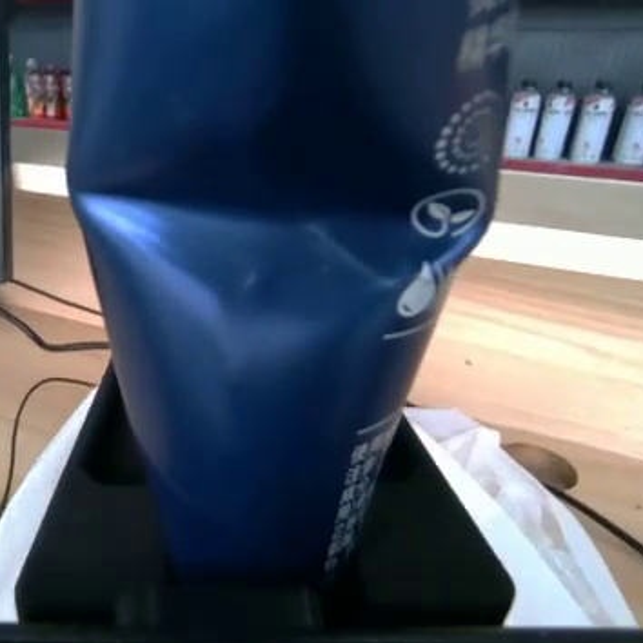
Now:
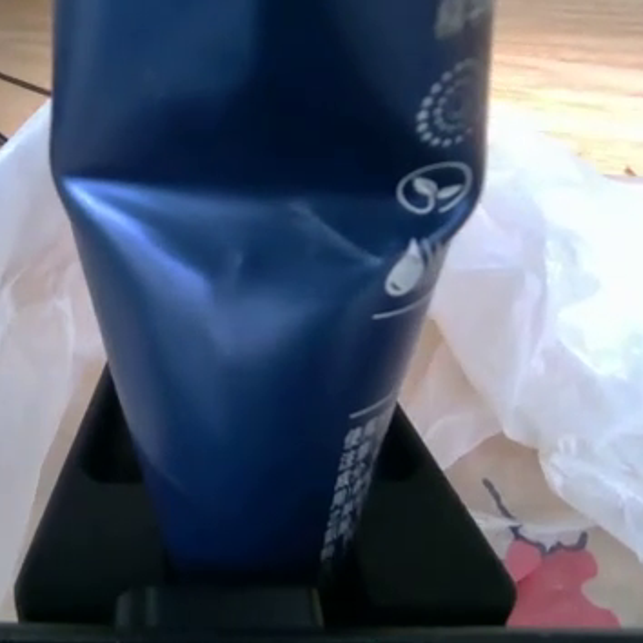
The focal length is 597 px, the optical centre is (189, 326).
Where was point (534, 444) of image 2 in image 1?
hidden
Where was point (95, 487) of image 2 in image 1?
on the gripper
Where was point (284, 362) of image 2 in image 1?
on the gripper
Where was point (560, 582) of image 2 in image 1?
out of view
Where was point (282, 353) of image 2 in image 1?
on the gripper
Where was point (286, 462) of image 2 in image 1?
on the gripper
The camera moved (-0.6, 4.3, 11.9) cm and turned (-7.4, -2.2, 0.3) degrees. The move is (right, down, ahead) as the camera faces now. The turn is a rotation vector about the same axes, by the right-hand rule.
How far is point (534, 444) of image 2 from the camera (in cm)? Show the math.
Same point in image 1: hidden, so can't triangulate
Depth by eye ≈ 16.9 cm
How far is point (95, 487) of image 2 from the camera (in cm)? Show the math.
Same point in image 1: it moves with the camera, so can't triangulate
Depth by eye ≈ 7.8 cm
